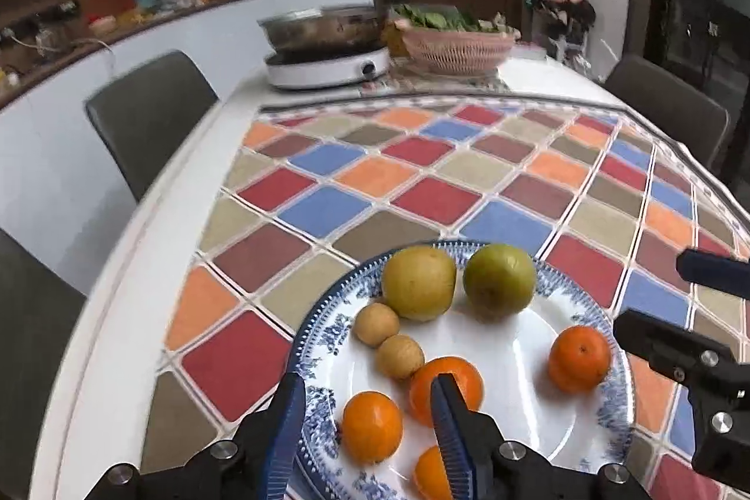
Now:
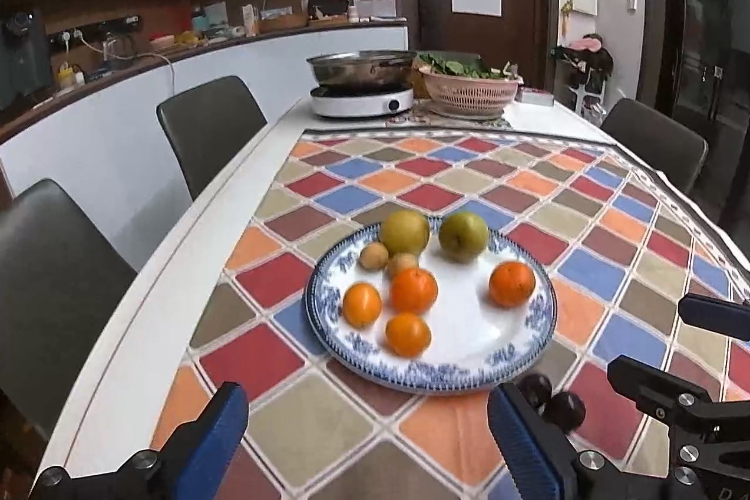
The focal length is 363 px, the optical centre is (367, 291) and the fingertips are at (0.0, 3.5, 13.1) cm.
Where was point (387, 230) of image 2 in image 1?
[394, 283]
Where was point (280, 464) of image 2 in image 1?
out of view
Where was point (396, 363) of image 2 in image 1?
out of view
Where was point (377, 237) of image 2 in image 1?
[378, 288]
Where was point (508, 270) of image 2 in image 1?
[580, 350]
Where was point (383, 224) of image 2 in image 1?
[383, 265]
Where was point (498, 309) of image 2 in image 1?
[563, 397]
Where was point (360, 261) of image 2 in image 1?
[356, 333]
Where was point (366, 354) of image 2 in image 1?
out of view
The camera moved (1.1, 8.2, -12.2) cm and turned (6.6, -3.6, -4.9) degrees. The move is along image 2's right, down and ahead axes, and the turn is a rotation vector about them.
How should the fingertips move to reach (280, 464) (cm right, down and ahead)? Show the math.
Match in image 1: out of view, so can't triangulate
Depth ≈ 21.2 cm
Right of the camera ≈ -5.7 cm
Down from the camera ≈ 11.3 cm
From the fingertips = (right, down, depth) − fingertips = (-5.7, 11.3, 21.2) − (0.0, 3.5, 13.1) = (-5.7, 7.8, 8.1) cm
Between the fingers? no
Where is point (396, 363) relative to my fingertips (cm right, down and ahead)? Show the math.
Match in image 1: out of view, so can't triangulate
Depth ≈ 25.6 cm
Right of the camera = (x − centre x) × depth ÷ focal length = (396 − 367) × 25.6 ÷ 363 = 2.0 cm
Down from the camera = (y − centre y) × depth ÷ focal length = (363 − 291) × 25.6 ÷ 363 = 5.1 cm
From the fingertips = (right, down, depth) − fingertips = (2.0, 5.1, 25.6) − (0.0, 3.5, 13.1) = (2.0, 1.6, 12.5) cm
Between the fingers? no
